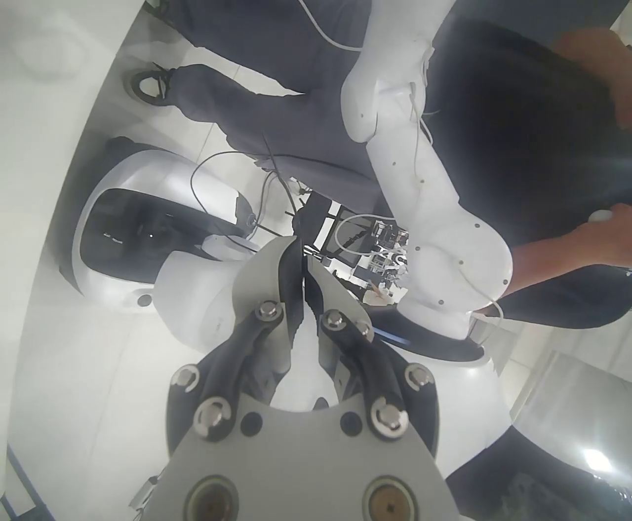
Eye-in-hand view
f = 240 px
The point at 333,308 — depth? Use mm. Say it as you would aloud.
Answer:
Ninety-five millimetres
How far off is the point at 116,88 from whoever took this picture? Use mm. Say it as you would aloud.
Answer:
Six hundred eighty millimetres
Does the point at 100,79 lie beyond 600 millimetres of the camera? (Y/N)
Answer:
N
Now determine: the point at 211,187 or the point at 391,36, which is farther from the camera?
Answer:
The point at 211,187
